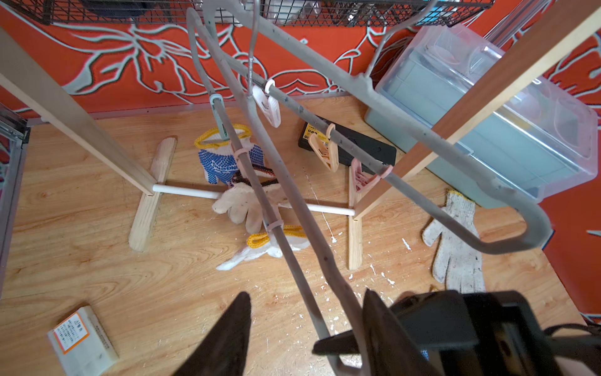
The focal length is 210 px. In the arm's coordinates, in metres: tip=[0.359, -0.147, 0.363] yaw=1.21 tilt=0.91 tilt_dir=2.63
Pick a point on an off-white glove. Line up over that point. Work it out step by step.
Off-white glove: at (243, 203)
Spot straight below the gripper: (271, 289)
Offset right in the image ≈ -0.066 m
Offset up in the image ≈ 0.152 m
Image right, in the arm's axes = (cos(yaw), sin(yaw)) = (cos(1.21), sin(1.21)) = (0.353, 0.936)
Image up, in the arm's axes = (-sin(yaw), cos(yaw)) = (-0.936, 0.353)
Move = offset right · image right + offset up · image up = -0.066 · (0.353, 0.936) + 0.152 · (-0.936, 0.353) = (-0.166, -0.008) m
Target = tip + move = (0.359, -0.147) + (-0.166, -0.008) = (0.193, -0.155) m
Distance to move = √((-0.166)² + (-0.008)²) = 0.166 m
Lined up before the move (within 0.02 m)? 0.166 ≥ 0.02, so no
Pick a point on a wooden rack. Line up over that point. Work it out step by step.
Wooden rack: at (81, 120)
Spot straight below the gripper: (271, 289)
Offset right in the image ≈ -0.225 m
Offset up in the image ≈ 0.161 m
Image right, in the arm's axes = (cos(yaw), sin(yaw)) = (cos(1.21), sin(1.21)) = (0.353, 0.936)
Image up, in the arm's axes = (-sin(yaw), cos(yaw)) = (-0.936, 0.353)
Move = offset right · image right + offset up · image up = -0.225 · (0.353, 0.936) + 0.161 · (-0.936, 0.353) = (-0.230, -0.154) m
Target = tip + move = (0.359, -0.147) + (-0.230, -0.154) = (0.129, -0.301) m
Distance to move = √((-0.230)² + (-0.154)²) = 0.277 m
Lined up before the move (within 0.02 m)? 0.277 ≥ 0.02, so no
